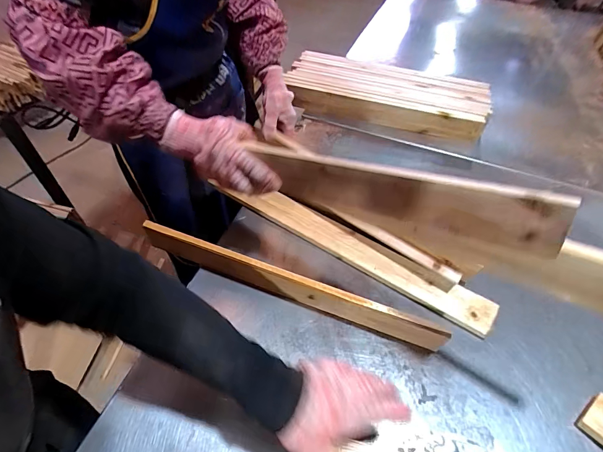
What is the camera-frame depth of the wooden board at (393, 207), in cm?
40.4
